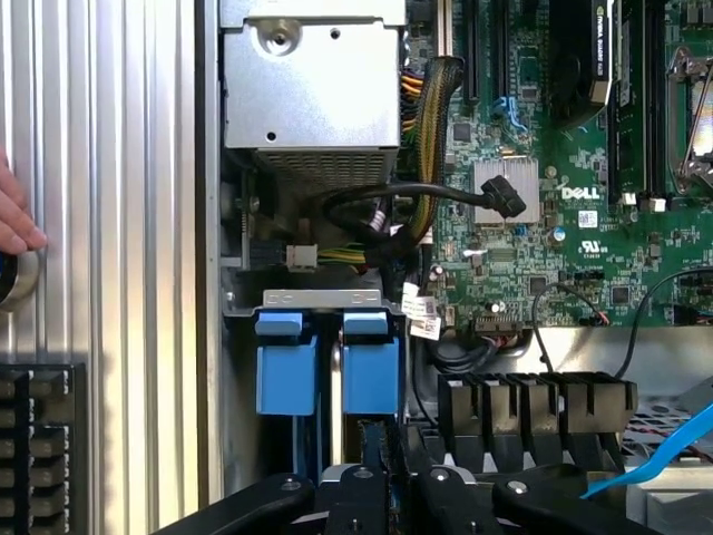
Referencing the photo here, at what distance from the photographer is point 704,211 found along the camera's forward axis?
30.7 centimetres

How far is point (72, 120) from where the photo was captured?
327 mm

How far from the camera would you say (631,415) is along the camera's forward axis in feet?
0.753

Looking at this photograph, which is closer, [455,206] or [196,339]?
[196,339]

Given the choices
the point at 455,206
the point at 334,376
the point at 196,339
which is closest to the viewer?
the point at 196,339

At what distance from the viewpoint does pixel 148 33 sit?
0.327 metres

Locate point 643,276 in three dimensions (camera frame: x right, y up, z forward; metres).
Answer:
(0.203, -0.003, 0.306)

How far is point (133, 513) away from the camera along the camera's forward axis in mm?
326

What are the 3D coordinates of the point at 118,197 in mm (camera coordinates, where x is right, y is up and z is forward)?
(-178, 56, 327)

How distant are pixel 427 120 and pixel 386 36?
0.070 metres

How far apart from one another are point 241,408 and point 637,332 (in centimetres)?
28.6

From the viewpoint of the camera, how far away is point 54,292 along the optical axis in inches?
12.81

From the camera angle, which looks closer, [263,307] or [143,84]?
[263,307]

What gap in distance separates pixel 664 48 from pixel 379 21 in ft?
0.845

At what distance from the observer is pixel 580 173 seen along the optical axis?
30.6 centimetres

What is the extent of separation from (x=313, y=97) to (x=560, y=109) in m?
0.187

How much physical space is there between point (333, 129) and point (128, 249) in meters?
0.238

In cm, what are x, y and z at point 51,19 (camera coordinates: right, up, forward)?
(-22.8, 19.0, 32.6)

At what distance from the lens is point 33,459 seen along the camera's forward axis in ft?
0.954

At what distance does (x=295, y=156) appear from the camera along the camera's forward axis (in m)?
0.166

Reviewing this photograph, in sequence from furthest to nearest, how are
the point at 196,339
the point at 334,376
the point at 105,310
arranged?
1. the point at 105,310
2. the point at 334,376
3. the point at 196,339

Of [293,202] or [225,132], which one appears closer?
[225,132]

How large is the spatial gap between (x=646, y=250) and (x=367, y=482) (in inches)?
11.54
